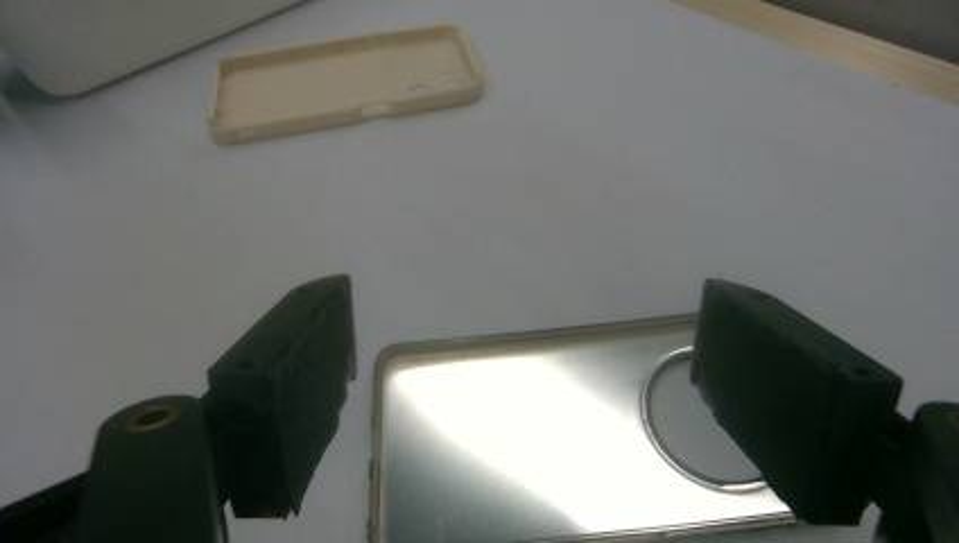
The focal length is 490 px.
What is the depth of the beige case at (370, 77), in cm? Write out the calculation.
Physical span ≈ 17.0 cm
Opposite edges: (212, 104), (476, 60)
Apparent span = sqrt((476 - 212)^2 + (104 - 60)^2) = 268 px
Depth = focal length * physical span / apparent span = 490 * 17.0 / 268 = 31.1 cm
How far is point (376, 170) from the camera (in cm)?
27.3
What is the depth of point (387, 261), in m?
0.237
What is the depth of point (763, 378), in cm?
7.9
